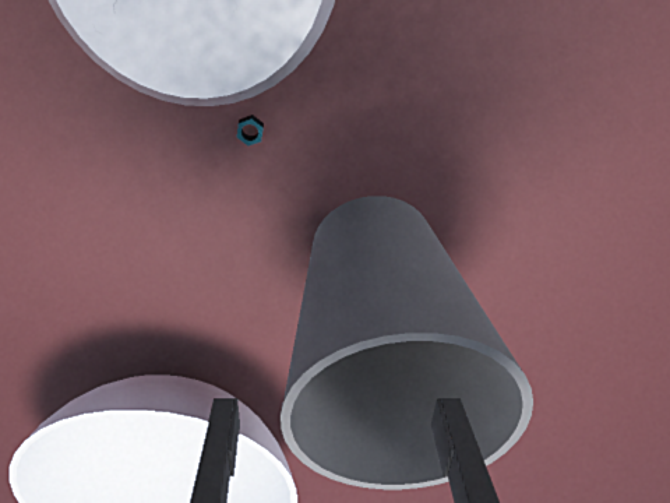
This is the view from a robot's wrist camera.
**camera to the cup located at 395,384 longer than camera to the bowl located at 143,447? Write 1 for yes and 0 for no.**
0

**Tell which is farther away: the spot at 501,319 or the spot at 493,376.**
spot at 501,319

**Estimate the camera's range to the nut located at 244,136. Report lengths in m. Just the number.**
0.200

